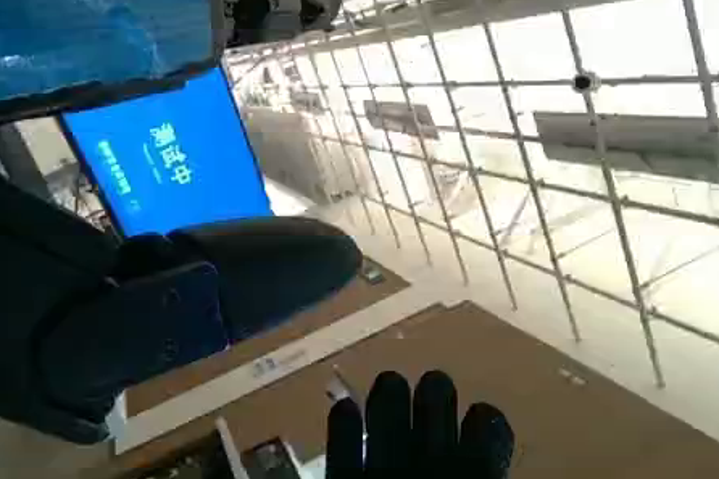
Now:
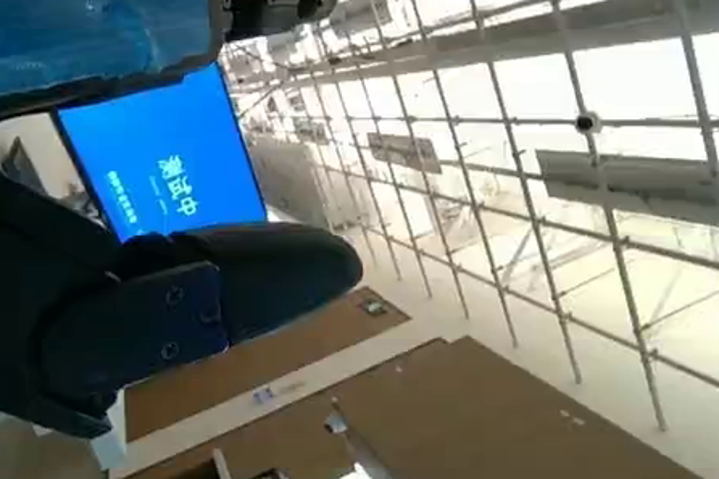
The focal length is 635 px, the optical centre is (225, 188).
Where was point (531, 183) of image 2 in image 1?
[529, 145]
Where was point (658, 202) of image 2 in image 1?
[657, 161]
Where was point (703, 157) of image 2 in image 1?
[702, 113]
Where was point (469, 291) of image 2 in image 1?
[469, 256]
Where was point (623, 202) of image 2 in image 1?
[621, 162]
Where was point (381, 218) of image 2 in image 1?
[379, 186]
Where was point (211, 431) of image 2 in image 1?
[214, 402]
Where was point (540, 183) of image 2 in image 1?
[538, 145]
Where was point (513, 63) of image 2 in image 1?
[509, 24]
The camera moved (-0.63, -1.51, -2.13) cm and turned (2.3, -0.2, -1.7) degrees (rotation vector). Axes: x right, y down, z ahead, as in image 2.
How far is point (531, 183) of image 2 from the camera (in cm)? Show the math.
Same point in image 1: (529, 145)
Lens distortion: small
Without the rotation = (529, 145) rotated by (-2.3, 0.2, 1.7) degrees = (532, 180)
Disparity in y = 180 - 183 = -3 px, too small to triangulate
Depth ≈ 350.3 cm
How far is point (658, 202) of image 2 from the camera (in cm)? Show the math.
Same point in image 1: (657, 161)
Lens distortion: small
Without the rotation = (657, 161) rotated by (-2.3, 0.2, 1.7) degrees = (660, 199)
Disparity in y = 199 - 202 = -3 px, too small to triangulate
Depth ≈ 277.3 cm
